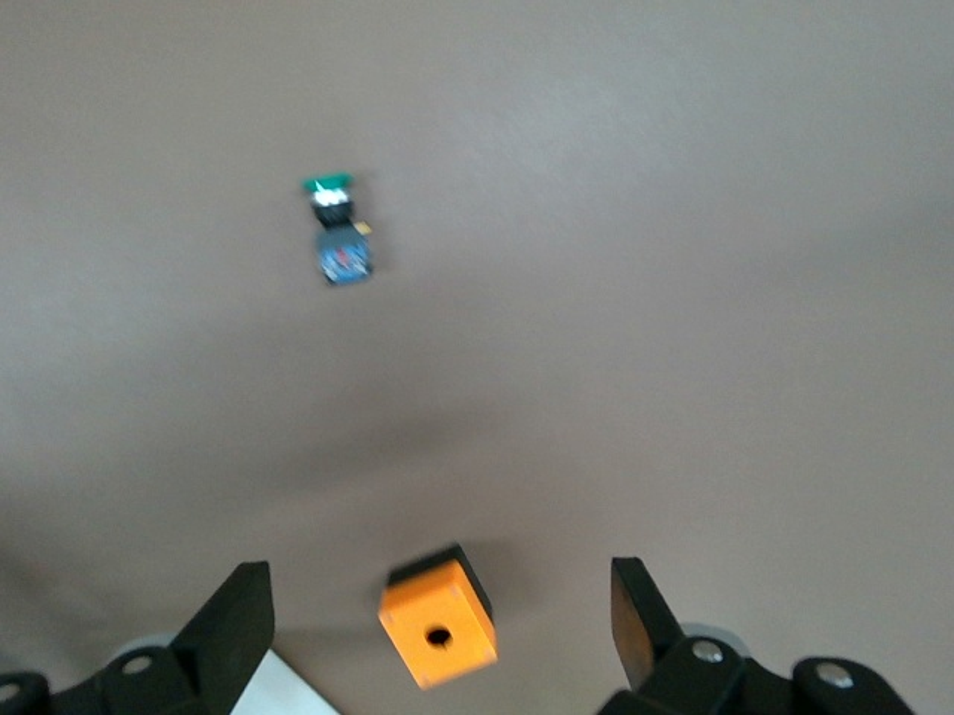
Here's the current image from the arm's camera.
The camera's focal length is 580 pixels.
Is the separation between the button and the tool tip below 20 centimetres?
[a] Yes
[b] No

[b] No

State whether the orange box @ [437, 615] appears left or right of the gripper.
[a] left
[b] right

[a] left

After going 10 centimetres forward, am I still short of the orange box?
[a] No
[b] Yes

[b] Yes

